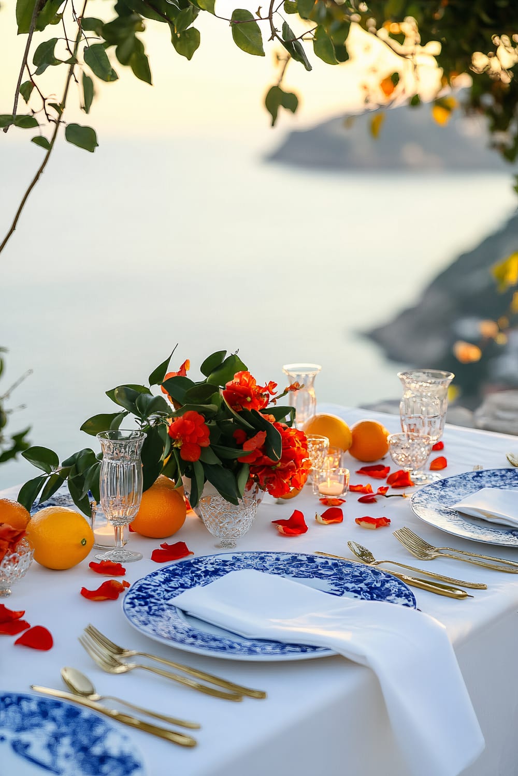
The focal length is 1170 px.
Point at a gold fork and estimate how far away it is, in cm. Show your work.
Pixel: (178, 666)
Edge pixels: (85, 631), (264, 697)
Size in pixels = sqrt((264 - 85)^2 + (697 - 631)^2) = 191 px
True size ≈ 18.6 cm
Depth = focal length * true size / size in pixels = 1170 * 18.6 / 191 = 113.9 cm
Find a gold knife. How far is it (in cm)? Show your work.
Pixel: (120, 717)
Edge pixels: (32, 684), (195, 745)
Size in pixels = sqrt((195 - 32)^2 + (745 - 684)^2) = 174 px
True size ≈ 15.2 cm
Depth = focal length * true size / size in pixels = 1170 * 15.2 / 174 = 102.2 cm
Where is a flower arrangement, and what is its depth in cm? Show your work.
Pixel: (190, 437)
Edge pixels: (27, 458), (292, 420)
Size in pixels = sqrt((292 - 27)^2 + (458 - 420)^2) = 268 px
True size ≈ 33.5 cm
Depth = focal length * true size / size in pixels = 1170 * 33.5 / 268 = 146.2 cm
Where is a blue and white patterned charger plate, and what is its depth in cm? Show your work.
Pixel: (217, 566)
Edge pixels: (126, 614), (403, 584)
Size in pixels = sqrt((403 - 126)^2 + (614 - 584)^2) = 279 px
True size ≈ 29.8 cm
Depth = focal length * true size / size in pixels = 1170 * 29.8 / 279 = 125.0 cm
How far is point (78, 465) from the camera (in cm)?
145.7
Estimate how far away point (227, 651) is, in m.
1.11
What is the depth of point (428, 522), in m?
1.49
